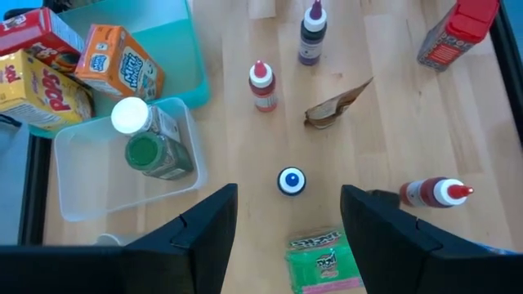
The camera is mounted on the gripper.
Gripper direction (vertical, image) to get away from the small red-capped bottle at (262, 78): down.
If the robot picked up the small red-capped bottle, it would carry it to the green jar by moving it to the left in the frame.
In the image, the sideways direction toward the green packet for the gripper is right.
